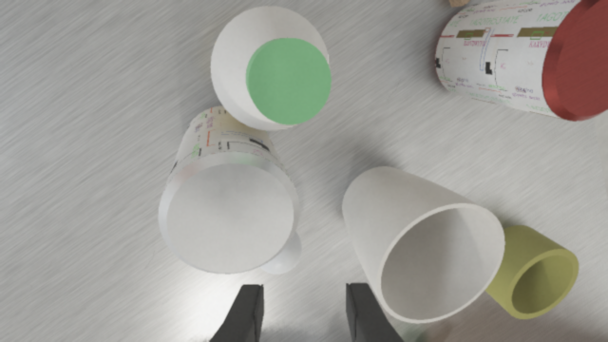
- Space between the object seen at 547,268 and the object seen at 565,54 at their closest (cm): 17.0
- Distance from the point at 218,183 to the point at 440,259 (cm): 21.7
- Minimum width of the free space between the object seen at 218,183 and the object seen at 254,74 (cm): 0.8
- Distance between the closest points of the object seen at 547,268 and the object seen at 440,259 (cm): 10.9
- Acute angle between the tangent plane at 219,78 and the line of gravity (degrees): 28
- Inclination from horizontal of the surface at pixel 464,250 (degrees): 85
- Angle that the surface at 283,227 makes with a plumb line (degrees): 90
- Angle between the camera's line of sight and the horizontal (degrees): 65
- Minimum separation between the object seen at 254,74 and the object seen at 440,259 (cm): 9.6
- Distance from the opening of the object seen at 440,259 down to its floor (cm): 9.7
